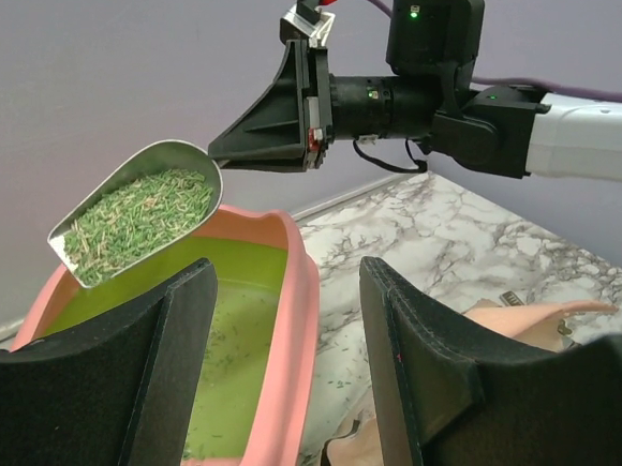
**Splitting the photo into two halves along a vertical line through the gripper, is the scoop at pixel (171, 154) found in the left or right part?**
Left.

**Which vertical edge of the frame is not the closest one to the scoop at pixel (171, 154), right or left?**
Right.

